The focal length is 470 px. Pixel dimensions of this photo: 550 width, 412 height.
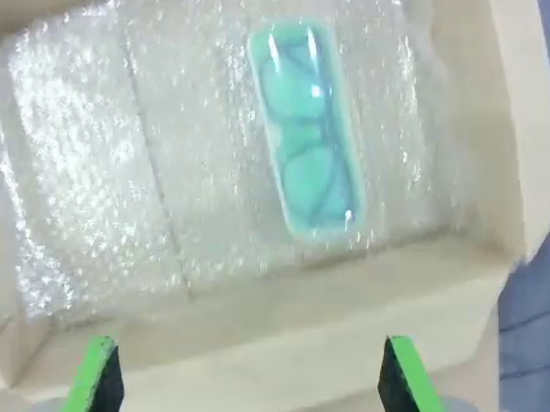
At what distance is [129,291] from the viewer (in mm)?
347

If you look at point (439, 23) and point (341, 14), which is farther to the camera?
point (341, 14)

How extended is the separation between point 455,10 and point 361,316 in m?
0.209

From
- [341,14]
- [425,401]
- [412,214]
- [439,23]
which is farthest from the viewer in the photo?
[412,214]

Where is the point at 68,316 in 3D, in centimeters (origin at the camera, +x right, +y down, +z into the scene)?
(-16.3, 8.5, 33.5)

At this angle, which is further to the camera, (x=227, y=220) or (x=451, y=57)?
(x=227, y=220)

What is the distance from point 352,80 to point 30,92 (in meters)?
0.242

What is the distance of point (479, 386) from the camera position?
0.420m

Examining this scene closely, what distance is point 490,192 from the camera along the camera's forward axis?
0.296 meters

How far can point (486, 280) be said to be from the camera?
283 mm

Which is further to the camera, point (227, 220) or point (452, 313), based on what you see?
point (227, 220)

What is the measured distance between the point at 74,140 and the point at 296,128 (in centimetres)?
16.5

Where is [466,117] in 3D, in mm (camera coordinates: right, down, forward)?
(131, -62, 298)

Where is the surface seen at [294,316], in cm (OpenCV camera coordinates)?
(1.2, 7.1, 29.6)

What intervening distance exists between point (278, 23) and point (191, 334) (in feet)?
0.732

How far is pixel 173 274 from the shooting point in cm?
35.0

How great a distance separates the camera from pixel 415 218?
1.160 feet

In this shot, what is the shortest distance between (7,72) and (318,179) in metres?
0.250

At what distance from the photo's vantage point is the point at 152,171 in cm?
33.5

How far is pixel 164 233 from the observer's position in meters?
0.345

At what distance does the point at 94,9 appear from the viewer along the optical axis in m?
0.304

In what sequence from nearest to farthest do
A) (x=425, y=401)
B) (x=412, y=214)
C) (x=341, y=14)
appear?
(x=425, y=401) < (x=341, y=14) < (x=412, y=214)

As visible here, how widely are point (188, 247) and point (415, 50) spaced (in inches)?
8.85
